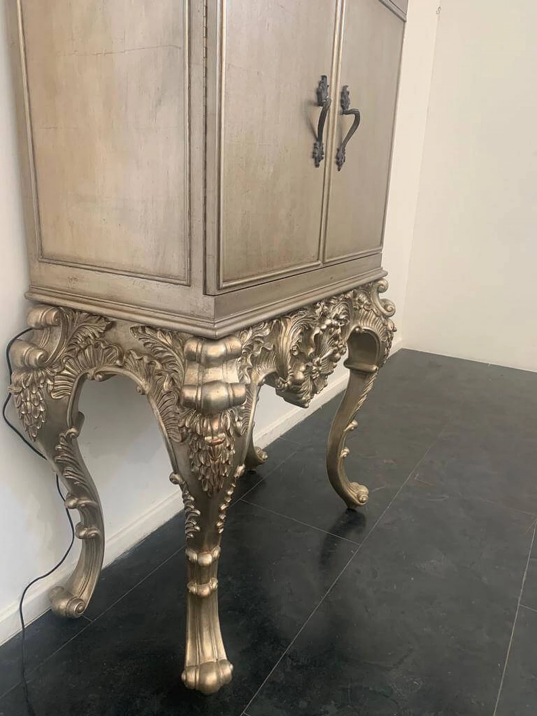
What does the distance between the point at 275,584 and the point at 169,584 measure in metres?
0.27

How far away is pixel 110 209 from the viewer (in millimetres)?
932

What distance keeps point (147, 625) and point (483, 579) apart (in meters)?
0.89

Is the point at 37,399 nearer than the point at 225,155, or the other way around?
the point at 225,155

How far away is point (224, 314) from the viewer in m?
0.89

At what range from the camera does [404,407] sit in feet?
8.76

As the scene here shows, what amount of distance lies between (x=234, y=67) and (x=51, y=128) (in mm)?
362

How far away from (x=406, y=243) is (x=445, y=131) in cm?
69

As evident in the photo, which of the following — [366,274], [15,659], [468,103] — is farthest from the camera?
[468,103]

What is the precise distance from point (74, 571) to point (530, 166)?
10.2ft

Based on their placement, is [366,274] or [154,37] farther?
[366,274]

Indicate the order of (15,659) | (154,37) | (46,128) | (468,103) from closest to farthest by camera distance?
(154,37)
(46,128)
(15,659)
(468,103)

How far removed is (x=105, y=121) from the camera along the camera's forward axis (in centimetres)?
90

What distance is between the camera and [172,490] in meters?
1.68

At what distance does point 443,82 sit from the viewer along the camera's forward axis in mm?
3295

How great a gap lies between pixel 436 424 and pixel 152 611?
5.20ft

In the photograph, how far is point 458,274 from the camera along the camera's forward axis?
350cm

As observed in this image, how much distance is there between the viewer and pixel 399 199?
3.22 m

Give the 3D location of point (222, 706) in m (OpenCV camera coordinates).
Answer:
(-0.09, 0.69, 1.11)

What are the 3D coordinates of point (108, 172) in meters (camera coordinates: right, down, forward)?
(-0.26, -0.30, 0.92)

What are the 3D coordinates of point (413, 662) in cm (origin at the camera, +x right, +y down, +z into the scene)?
(32, 67, 124)

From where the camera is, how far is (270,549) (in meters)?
1.58

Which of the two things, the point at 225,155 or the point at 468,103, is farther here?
the point at 468,103
